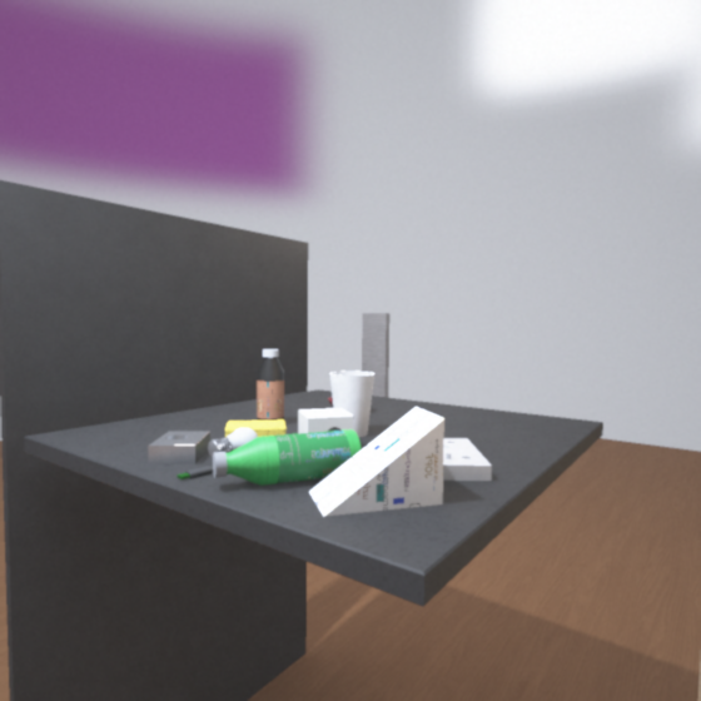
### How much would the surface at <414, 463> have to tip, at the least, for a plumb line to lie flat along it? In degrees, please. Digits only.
0

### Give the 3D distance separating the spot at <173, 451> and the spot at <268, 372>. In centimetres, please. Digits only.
29.2

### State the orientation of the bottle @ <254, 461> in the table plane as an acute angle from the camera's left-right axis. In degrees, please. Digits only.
22

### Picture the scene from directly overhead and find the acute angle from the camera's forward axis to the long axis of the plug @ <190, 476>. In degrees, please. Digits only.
42

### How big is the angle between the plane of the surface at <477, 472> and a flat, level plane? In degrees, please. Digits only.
90

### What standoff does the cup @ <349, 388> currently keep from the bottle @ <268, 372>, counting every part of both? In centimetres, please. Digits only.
11.5

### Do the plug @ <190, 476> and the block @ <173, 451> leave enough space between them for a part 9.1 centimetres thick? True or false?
False

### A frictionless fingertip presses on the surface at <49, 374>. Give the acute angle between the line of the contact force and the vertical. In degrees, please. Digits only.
90

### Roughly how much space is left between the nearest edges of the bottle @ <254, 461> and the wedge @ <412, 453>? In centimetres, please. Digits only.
2.2

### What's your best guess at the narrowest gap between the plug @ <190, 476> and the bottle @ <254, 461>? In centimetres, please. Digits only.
4.4

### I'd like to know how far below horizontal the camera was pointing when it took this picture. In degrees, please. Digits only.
3

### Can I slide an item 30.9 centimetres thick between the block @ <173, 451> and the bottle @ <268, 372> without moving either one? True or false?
False

